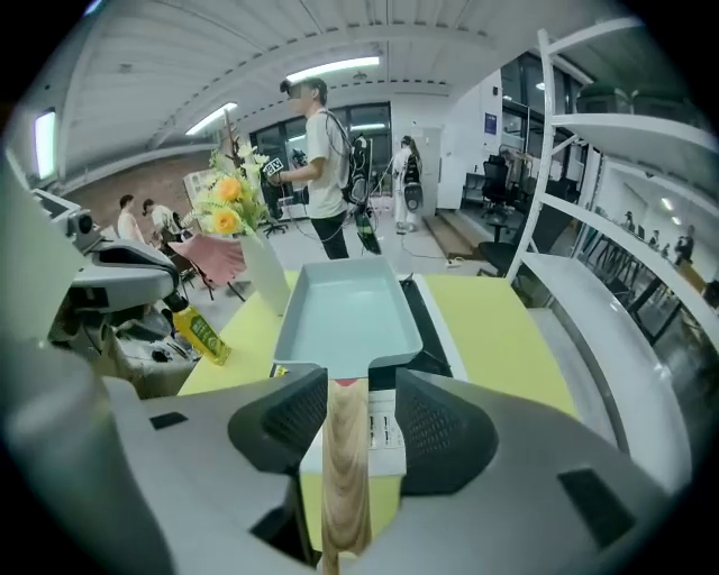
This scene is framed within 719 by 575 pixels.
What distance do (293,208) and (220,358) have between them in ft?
15.06

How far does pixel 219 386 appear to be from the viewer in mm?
245

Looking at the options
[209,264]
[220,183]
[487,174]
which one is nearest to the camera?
[220,183]

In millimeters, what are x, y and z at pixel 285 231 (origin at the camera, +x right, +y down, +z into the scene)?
(-1662, -1177, 3380)

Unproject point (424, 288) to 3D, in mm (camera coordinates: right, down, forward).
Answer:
(118, 3, 318)

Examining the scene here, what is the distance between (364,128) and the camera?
2.75 meters

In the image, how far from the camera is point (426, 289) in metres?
0.32

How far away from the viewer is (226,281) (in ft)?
4.83

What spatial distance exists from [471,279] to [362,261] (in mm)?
372

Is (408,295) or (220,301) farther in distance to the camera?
(220,301)

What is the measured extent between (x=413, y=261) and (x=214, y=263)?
2.24 meters

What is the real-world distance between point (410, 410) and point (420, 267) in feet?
6.64

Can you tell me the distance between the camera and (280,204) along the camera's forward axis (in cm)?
330.3

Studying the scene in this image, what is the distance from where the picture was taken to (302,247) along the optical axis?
262.0 centimetres

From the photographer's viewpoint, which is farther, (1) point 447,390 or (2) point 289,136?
(2) point 289,136

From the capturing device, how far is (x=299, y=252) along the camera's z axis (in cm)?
248.0

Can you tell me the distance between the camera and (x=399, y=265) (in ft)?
6.78

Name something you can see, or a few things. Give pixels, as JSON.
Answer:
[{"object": "pan", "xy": [343, 316]}]
